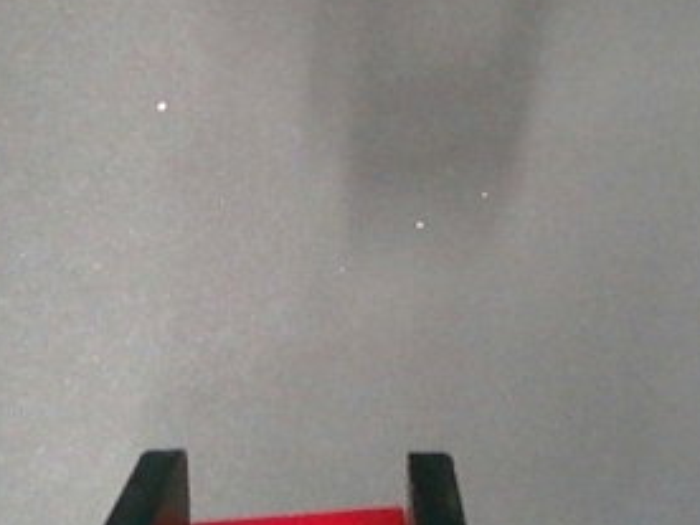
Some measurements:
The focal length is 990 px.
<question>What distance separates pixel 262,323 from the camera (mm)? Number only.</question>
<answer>252</answer>
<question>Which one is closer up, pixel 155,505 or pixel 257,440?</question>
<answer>pixel 155,505</answer>
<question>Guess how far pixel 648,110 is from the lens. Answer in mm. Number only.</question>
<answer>238</answer>
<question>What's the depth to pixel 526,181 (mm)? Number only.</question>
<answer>242</answer>
